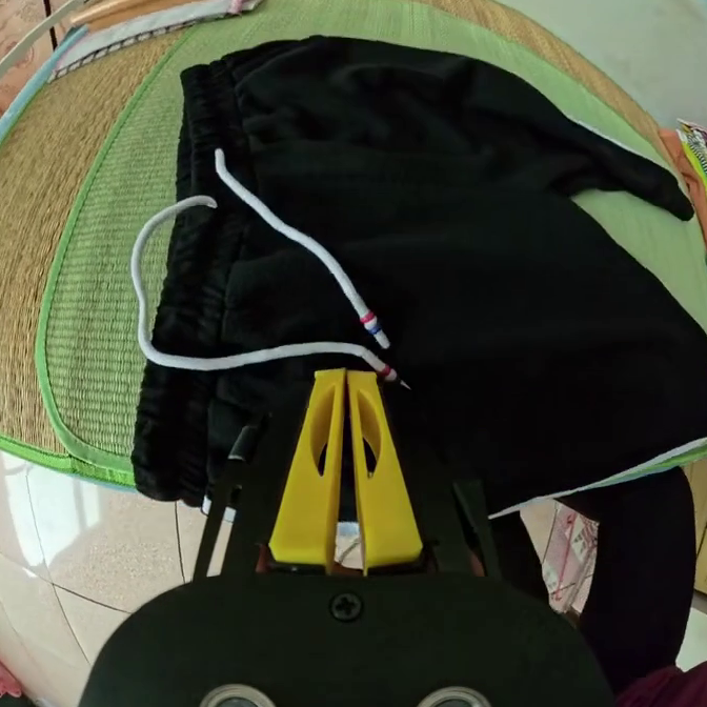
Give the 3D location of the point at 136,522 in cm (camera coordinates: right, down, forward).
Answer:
(-74.7, 55.8, 73.5)

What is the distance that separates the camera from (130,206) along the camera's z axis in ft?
0.75

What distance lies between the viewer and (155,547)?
73.8 centimetres

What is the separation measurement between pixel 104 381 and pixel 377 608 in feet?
0.91

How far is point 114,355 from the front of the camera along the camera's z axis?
210mm

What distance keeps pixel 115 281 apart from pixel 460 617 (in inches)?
12.73

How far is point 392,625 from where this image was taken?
0.04 metres

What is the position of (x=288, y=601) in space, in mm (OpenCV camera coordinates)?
(-12, 46, 43)

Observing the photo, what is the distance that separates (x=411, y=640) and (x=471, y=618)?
0.041 feet

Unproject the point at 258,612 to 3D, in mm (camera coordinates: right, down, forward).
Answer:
(-18, 48, 40)

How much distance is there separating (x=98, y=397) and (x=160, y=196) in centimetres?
20.1

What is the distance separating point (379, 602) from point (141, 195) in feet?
1.18

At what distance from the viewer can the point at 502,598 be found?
4.2 cm

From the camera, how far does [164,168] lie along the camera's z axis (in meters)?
0.24

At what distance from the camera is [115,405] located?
0.20 meters

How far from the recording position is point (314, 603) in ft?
0.14

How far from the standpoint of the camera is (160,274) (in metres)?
0.23
